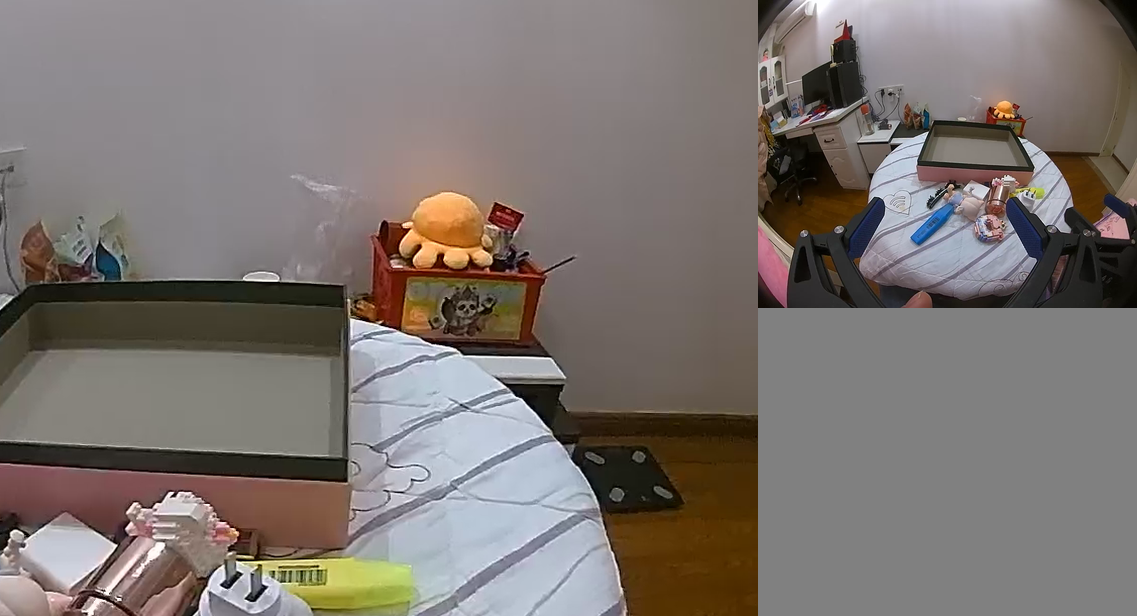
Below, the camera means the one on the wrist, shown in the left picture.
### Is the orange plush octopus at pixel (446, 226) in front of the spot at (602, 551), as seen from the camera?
no

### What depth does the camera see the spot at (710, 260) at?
Roughly 5.2 feet.

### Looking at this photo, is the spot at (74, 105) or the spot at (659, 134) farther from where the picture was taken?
I'd go with the spot at (659, 134).

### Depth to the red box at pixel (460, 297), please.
About 4.1 feet.

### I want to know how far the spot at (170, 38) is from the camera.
The spot at (170, 38) sits about 3.8 feet away.

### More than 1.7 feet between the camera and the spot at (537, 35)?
yes

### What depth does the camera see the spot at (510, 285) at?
About 4.1 feet from the camera.

